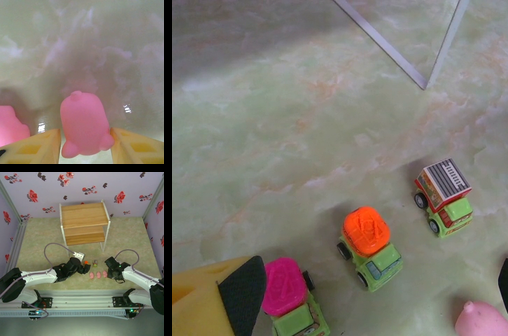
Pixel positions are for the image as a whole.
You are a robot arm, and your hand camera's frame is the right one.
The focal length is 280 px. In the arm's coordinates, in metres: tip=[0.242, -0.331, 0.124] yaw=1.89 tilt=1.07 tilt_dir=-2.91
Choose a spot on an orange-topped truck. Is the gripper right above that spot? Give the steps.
Orange-topped truck: pixel (370, 246)
Going straight down, the gripper lands at: (357, 293)
Error right in the image ~ 0.003 m
Error up in the image ~ 0.022 m
Image right, in the arm's axes = (cos(yaw), sin(yaw)) = (cos(1.89), sin(1.89)) = (-0.314, 0.949)
Image up, in the arm's axes = (-sin(yaw), cos(yaw)) = (-0.949, -0.314)
Move = error right * image right + error up * image up = 0.003 * (-0.314, 0.949) + 0.022 * (-0.949, -0.314) = (-0.022, -0.004) m
Goal = tip + move = (0.242, -0.331) + (-0.022, -0.004) = (0.220, -0.335) m
Length of the move = sqrt((-0.022)**2 + (-0.004)**2) = 0.022 m
Lined up (within 0.02 m)? 0.022 >= 0.02, so no
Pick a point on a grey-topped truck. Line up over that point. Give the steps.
Grey-topped truck: pixel (445, 192)
Going straight down, the gripper lands at: (357, 293)
Error right in the image ~ 0.054 m
Error up in the image ~ 0.062 m
Image right, in the arm's axes = (cos(yaw), sin(yaw)) = (cos(1.89), sin(1.89)) = (-0.314, 0.949)
Image up, in the arm's axes = (-sin(yaw), cos(yaw)) = (-0.949, -0.314)
Move = error right * image right + error up * image up = 0.054 * (-0.314, 0.949) + 0.062 * (-0.949, -0.314) = (-0.076, 0.032) m
Goal = tip + move = (0.242, -0.331) + (-0.076, 0.032) = (0.166, -0.299) m
Length of the move = sqrt((-0.076)**2 + 0.032**2) = 0.082 m
Lined up before moving (within 0.02 m)? 0.082 >= 0.02, so no
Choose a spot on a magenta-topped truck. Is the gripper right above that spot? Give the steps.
Magenta-topped truck: pixel (289, 297)
Going straight down, the gripper lands at: (357, 293)
Error right in the image ~ -0.040 m
Error up in the image ~ -0.008 m
Image right, in the arm's axes = (cos(yaw), sin(yaw)) = (cos(1.89), sin(1.89)) = (-0.314, 0.949)
Image up, in the arm's axes = (-sin(yaw), cos(yaw)) = (-0.949, -0.314)
Move = error right * image right + error up * image up = -0.040 * (-0.314, 0.949) + (-0.008) * (-0.949, -0.314) = (0.020, -0.035) m
Goal = tip + move = (0.242, -0.331) + (0.020, -0.035) = (0.262, -0.366) m
Length of the move = sqrt(0.020**2 + (-0.035)**2) = 0.040 m
Lined up (within 0.02 m)? 0.040 >= 0.02, so no
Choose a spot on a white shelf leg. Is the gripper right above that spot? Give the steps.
White shelf leg: pixel (441, 57)
Going straight down, the gripper lands at: (357, 293)
Error right in the image ~ 0.062 m
Error up in the image ~ 0.198 m
Image right, in the arm's axes = (cos(yaw), sin(yaw)) = (cos(1.89), sin(1.89)) = (-0.314, 0.949)
Image up, in the arm's axes = (-sin(yaw), cos(yaw)) = (-0.949, -0.314)
Move = error right * image right + error up * image up = 0.062 * (-0.314, 0.949) + 0.198 * (-0.949, -0.314) = (-0.207, -0.003) m
Goal = tip + move = (0.242, -0.331) + (-0.207, -0.003) = (0.035, -0.334) m
Length of the move = sqrt((-0.207)**2 + (-0.003)**2) = 0.207 m
Lined up (within 0.02 m)? 0.207 >= 0.02, so no
